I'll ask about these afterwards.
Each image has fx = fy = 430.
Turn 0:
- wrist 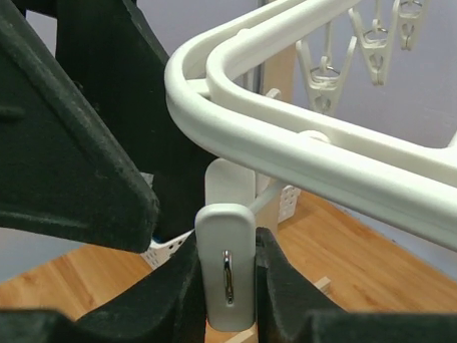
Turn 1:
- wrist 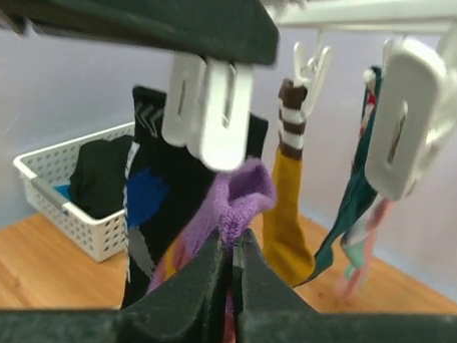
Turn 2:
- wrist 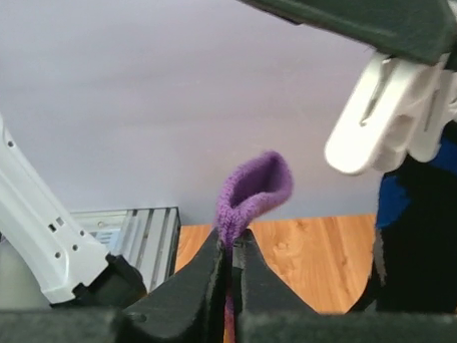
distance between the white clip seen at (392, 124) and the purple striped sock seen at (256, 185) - 5.0 cm.
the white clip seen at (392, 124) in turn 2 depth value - 12.8 cm.
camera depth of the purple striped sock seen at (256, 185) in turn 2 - 15.2 cm.
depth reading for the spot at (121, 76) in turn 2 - 67.8 cm.
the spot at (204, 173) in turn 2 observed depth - 75.7 cm.
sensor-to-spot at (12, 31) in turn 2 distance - 64.9 cm.
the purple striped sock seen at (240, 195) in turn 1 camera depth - 15.1 cm.
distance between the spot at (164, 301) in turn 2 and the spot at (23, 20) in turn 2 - 66.9 cm.
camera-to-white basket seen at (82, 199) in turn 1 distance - 65.4 cm.
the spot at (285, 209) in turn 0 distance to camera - 74.7 cm.
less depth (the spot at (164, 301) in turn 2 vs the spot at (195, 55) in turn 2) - The spot at (164, 301) in turn 2.
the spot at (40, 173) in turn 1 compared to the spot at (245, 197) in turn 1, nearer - The spot at (245, 197) in turn 1.
